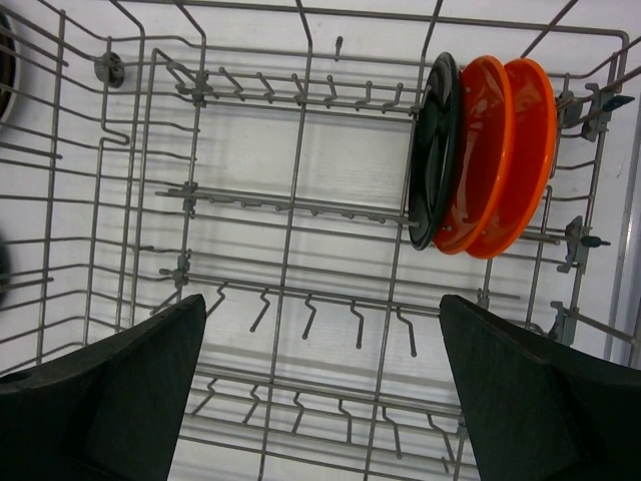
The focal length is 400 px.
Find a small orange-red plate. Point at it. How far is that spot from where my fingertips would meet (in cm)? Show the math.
Where the fingertips would meet: pixel (320, 305), depth: about 14.9 cm
Small orange-red plate: pixel (535, 135), depth: about 23.8 cm
Ahead = object depth - fingertip depth = 23.8 - 14.9 = 8.9 cm
Right of the fingertips: about 13.0 cm
Down from the fingertips: about -8.9 cm
Distance = sqrt(ahead^2 + right^2 + down^2) = sqrt(8.9^2 + 13.0^2 + (-8.9)^2) = 18.1 cm
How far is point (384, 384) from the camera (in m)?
0.411
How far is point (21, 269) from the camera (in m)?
0.456
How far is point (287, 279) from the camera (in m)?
0.418
